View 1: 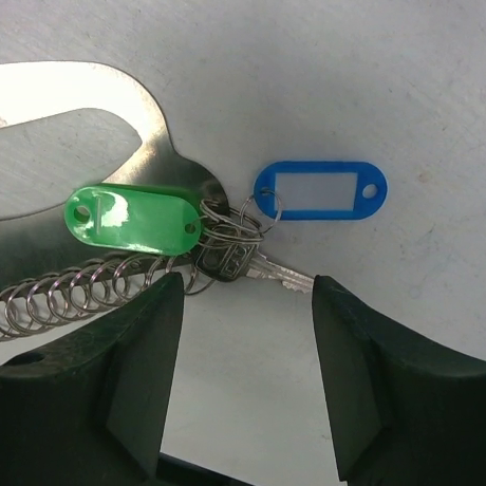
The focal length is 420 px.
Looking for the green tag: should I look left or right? left
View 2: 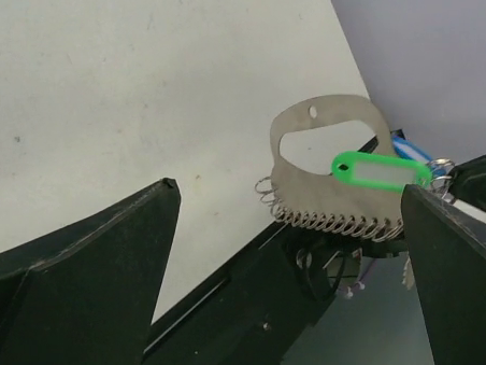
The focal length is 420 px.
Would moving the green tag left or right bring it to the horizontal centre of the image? left
